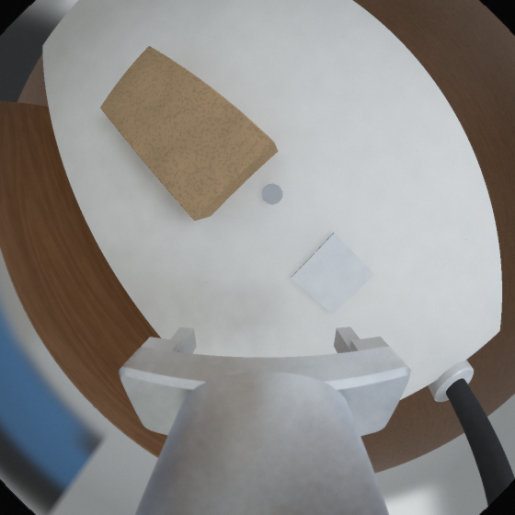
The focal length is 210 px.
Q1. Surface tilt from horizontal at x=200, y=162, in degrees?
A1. 0

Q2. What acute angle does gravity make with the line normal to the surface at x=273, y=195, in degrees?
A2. 0

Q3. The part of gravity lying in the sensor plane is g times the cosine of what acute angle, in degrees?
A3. 70

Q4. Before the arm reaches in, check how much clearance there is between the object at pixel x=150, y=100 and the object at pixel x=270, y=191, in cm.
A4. 1.7

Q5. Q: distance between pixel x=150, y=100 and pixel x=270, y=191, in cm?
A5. 16.0

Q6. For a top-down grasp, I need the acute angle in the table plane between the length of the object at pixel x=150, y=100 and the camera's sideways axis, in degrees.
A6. 47

